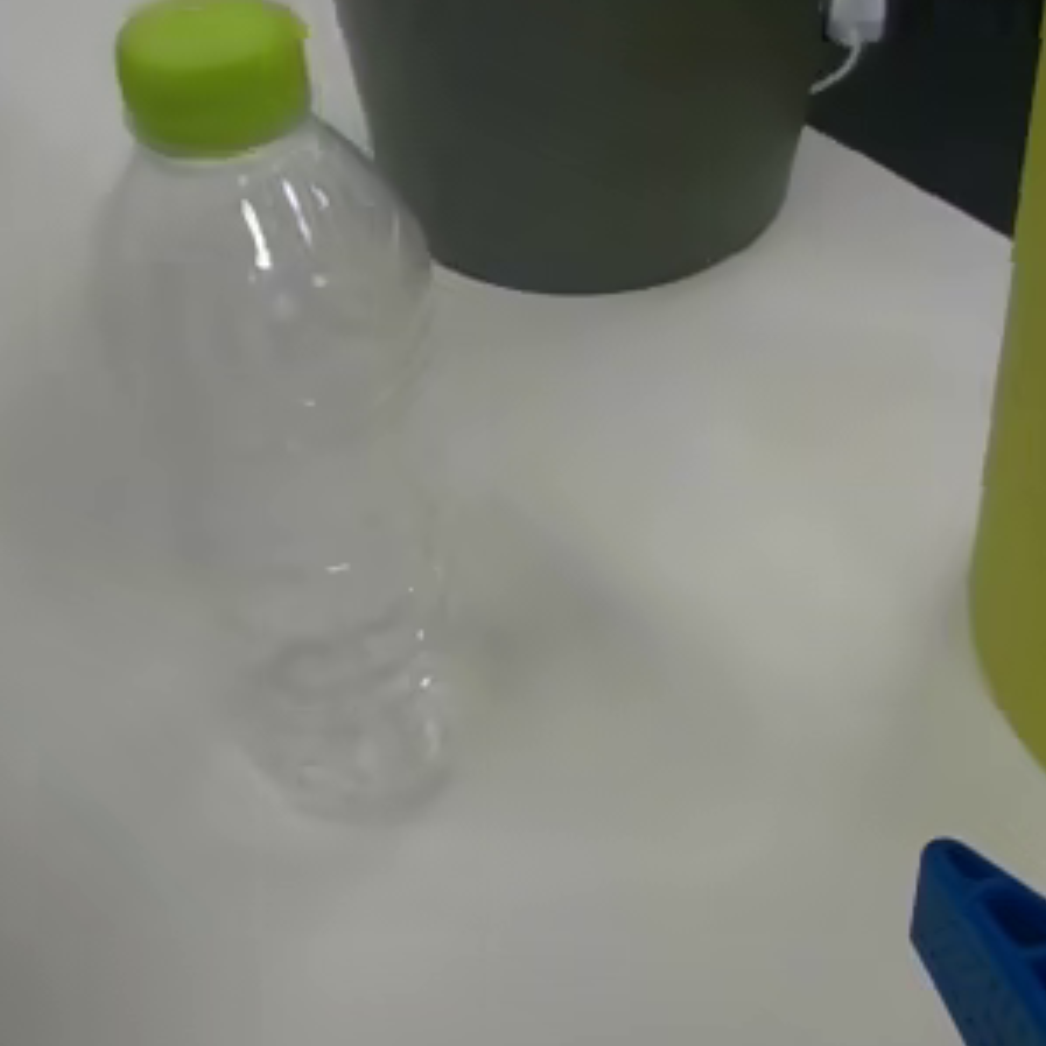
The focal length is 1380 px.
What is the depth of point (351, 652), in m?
0.310
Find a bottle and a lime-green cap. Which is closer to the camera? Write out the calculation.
Bottle: pixel (274, 327), depth ≈ 23.9 cm
Lime-green cap: pixel (201, 71), depth ≈ 21.6 cm
Depths: 21.6 < 23.9
Closer: lime-green cap
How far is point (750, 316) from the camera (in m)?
0.471
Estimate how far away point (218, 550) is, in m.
0.281
